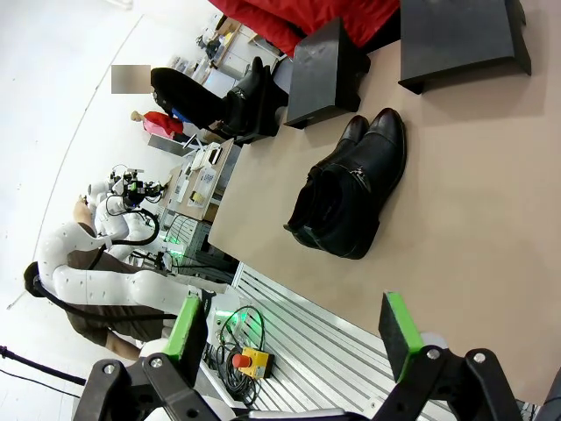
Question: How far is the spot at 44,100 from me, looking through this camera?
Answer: It's roughly 3.272 m from the lens.

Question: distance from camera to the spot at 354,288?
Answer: Somewhere near 0.483 m.

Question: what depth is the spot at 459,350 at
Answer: I'd estimate 0.297 m.

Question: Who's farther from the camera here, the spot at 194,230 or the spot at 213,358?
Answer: Looks like the spot at 194,230.

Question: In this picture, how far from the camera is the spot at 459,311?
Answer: 0.318 m.

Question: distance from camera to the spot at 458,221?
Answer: About 0.365 m from the camera.

